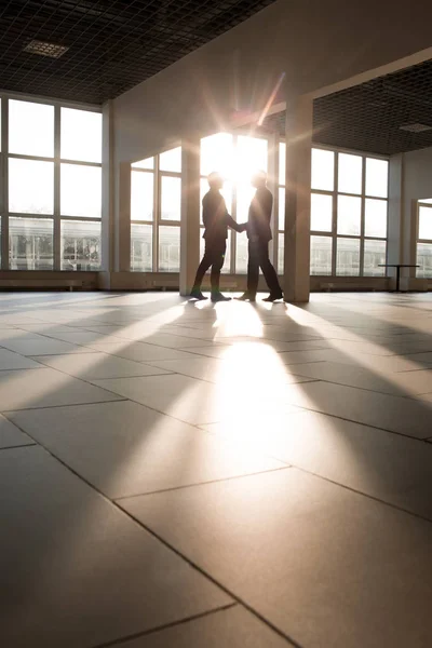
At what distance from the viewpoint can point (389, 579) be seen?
0.99m

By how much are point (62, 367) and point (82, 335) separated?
1683 mm

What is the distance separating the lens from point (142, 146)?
15.0 metres

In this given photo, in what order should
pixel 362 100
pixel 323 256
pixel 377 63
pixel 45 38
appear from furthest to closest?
pixel 323 256 → pixel 362 100 → pixel 45 38 → pixel 377 63

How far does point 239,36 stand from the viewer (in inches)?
434

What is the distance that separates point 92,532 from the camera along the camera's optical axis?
1.15 metres

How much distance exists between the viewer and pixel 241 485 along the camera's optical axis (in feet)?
4.75

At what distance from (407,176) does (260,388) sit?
2083cm

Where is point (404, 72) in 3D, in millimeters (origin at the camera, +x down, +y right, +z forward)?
(-5199, 3902, 13336)

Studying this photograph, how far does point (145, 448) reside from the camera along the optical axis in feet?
5.67

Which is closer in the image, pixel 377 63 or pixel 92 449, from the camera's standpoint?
pixel 92 449

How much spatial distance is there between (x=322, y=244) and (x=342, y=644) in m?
21.0

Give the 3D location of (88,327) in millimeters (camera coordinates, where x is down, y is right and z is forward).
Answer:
(32, -1092, 5496)

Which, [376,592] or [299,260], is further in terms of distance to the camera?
[299,260]

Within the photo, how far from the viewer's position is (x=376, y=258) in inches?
888

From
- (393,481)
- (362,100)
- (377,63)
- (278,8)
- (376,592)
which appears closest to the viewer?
(376,592)

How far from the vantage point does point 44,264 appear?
1708 centimetres

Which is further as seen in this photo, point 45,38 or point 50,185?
point 50,185

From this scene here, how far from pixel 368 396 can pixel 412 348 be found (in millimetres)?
1908

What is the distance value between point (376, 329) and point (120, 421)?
162 inches

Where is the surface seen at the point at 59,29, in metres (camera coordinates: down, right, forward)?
(-5.30, -2.81, 11.60)

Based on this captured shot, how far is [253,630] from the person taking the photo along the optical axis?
85 centimetres

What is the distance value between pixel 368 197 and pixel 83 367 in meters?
20.2
